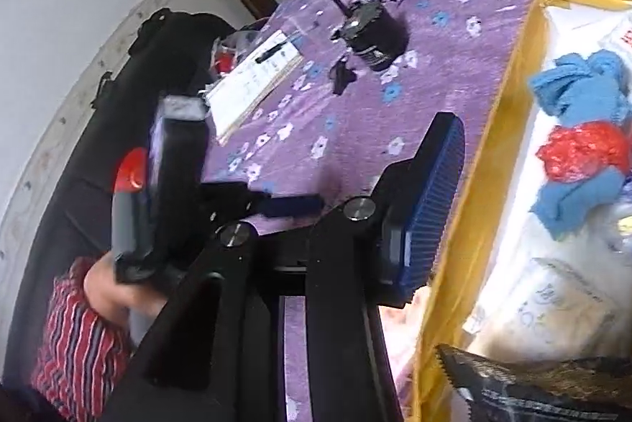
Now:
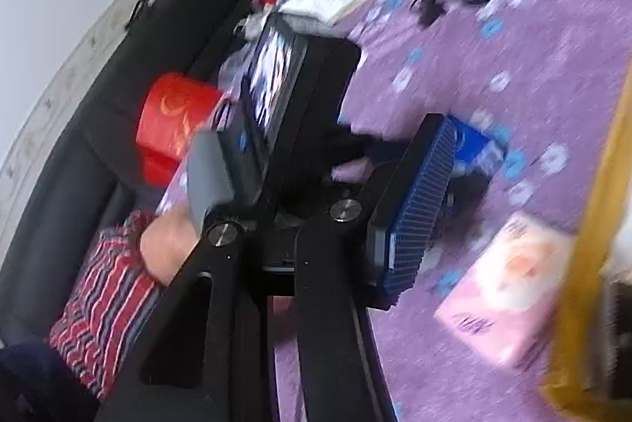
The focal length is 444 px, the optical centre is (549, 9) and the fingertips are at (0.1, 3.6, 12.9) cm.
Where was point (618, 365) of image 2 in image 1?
[471, 417]
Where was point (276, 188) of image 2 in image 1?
[165, 244]
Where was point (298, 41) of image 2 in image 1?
[166, 126]
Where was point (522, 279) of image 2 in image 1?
[396, 325]
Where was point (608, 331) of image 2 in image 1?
[452, 387]
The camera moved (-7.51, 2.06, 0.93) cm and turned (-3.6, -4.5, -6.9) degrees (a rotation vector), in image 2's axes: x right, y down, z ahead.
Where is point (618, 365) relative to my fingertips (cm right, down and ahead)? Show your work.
Match in image 1: (471, 417)
Lens distortion: too large to triangulate
Depth ≈ 14.0 cm
Right of the camera ≈ 2.9 cm
Down from the camera ≈ 14.9 cm
Offset = (right, down, depth) - fingertips = (2.9, 14.9, 14.0) - (0.1, 3.6, 12.9) = (2.8, 11.3, 1.1) cm
Between the fingers? no
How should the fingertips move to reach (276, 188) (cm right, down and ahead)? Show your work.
Match in image 1: (165, 244)
Lens distortion: too large to triangulate
Depth ≈ 16.1 cm
Right of the camera ≈ -12.4 cm
Down from the camera ≈ 8.1 cm
Offset = (right, down, depth) - fingertips = (-12.4, 8.1, 16.1) - (0.1, 3.6, 12.9) = (-12.5, 4.5, 3.2) cm
Between the fingers? no
